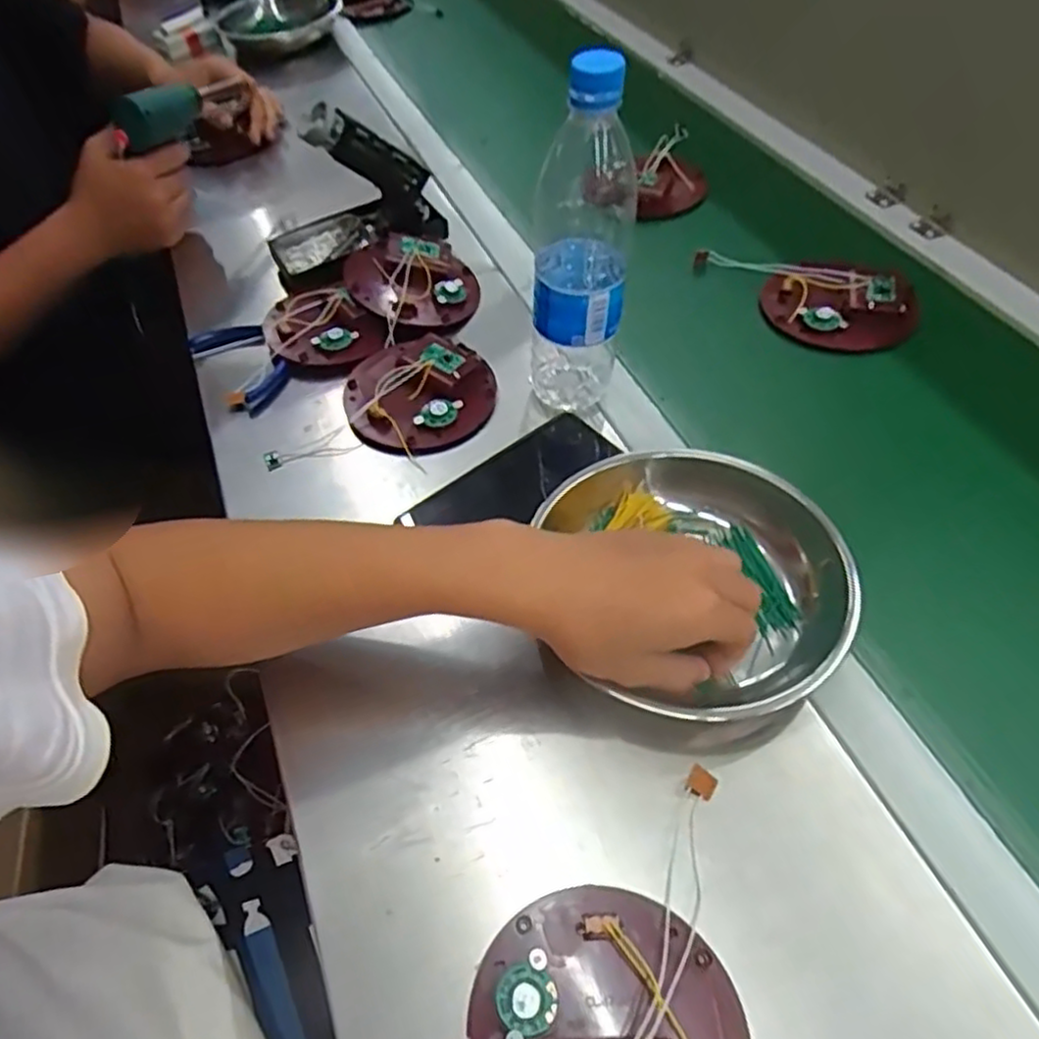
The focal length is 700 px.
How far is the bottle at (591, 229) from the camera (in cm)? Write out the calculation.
Endpoints: (598, 46), (574, 413)
Real size ≈ 24.6 cm
Apparent size = √((598 - 574)² + (413 - 46)²) = 368 px
Depth = focal length × real size / apparent size = 700 × 24.6 / 368 = 46.8 cm
